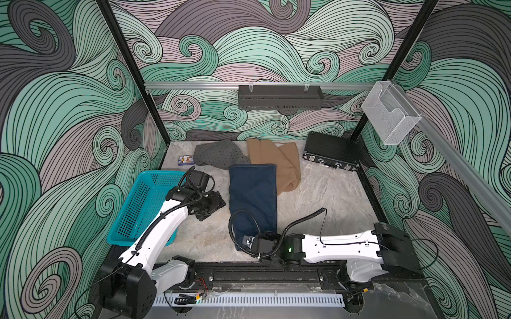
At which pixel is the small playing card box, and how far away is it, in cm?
(182, 160), 111.5 cm
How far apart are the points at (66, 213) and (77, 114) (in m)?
0.314
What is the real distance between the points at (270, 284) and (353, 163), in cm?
73.0
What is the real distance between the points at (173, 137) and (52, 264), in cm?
83.5
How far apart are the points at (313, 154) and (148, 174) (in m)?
0.879
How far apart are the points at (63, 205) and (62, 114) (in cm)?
27.5
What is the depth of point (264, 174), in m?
1.021
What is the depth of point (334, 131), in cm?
124.4
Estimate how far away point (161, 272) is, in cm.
53.0
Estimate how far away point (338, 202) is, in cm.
97.0
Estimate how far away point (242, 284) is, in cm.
74.0
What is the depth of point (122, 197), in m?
0.847
